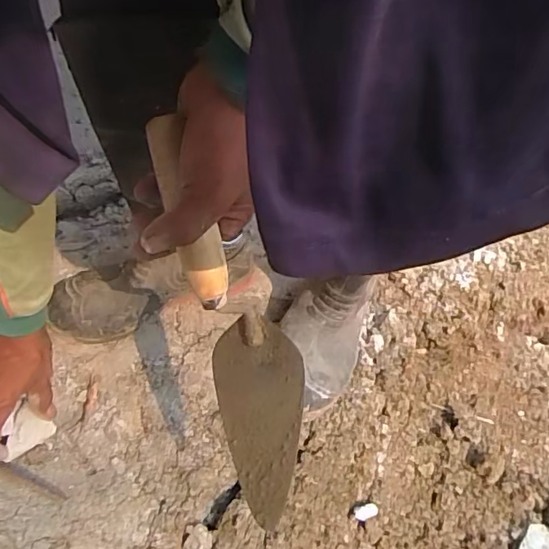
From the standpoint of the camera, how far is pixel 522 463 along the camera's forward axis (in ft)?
2.689

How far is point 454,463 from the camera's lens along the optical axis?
76.5 centimetres

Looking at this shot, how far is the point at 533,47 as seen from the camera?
0.473 feet

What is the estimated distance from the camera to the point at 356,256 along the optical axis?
0.694 feet

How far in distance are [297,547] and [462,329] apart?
1.266 ft

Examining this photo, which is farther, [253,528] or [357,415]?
[357,415]

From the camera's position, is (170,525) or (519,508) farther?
(519,508)

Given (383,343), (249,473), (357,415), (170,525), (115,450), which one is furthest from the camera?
(383,343)

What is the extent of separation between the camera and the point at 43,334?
55.0 cm

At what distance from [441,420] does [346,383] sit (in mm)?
221

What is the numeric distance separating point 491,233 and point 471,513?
2.280 ft

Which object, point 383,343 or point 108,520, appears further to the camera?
point 383,343

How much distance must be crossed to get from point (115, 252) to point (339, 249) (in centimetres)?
59.5

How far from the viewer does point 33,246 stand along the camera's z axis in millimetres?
469

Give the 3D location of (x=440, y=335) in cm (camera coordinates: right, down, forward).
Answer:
(24.2, 9.0, 77.7)

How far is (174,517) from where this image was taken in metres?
0.533

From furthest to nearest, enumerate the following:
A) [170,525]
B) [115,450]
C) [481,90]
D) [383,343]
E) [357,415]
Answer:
[383,343]
[357,415]
[115,450]
[170,525]
[481,90]

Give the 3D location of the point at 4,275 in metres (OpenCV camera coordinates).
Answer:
(-0.241, 0.001, 0.472)

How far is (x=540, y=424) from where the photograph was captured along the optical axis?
0.870 m

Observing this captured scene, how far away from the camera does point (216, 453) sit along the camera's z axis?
57.6 centimetres

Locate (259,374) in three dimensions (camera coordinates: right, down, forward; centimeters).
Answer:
(-1.1, 7.7, 41.0)

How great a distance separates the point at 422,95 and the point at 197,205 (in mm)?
193

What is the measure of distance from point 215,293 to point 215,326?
1.054 feet
